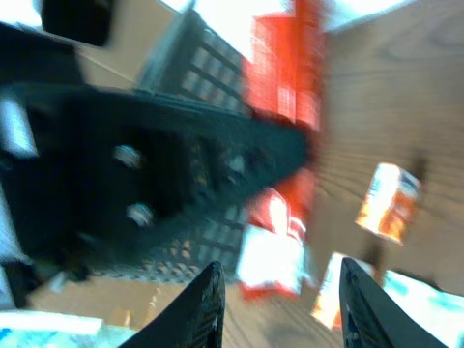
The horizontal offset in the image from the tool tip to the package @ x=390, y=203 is 12 centimetres to the right.
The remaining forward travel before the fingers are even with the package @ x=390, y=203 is 22 centimetres.
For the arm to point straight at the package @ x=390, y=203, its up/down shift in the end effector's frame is 9 centimetres down.
